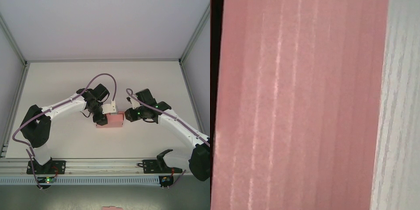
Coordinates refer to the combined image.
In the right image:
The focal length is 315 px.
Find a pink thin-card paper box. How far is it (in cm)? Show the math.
Pixel: (295, 135)
Opposite edges: (215, 137), (375, 148)
Size in the image = √((375 − 215)² + (148 − 137)²) = 160 px
Real size ≈ 3.6 cm
Depth = focal length × real size ÷ size in the image = 315 × 3.6 ÷ 160 = 7.1 cm
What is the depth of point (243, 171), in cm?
6.5
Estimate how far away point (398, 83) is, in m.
0.193
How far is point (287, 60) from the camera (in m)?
0.066
